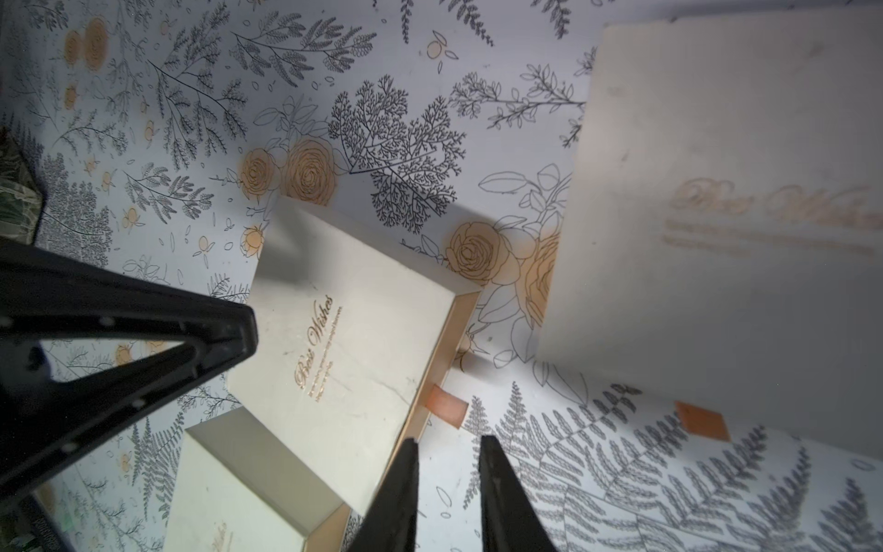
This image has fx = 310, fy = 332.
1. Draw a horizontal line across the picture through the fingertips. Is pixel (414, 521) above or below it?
Below
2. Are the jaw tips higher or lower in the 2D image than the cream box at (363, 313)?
Lower
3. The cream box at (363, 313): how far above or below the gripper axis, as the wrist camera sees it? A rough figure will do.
1 in up
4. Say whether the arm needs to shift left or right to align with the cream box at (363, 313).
Left
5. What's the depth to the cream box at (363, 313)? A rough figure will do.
About 5 in
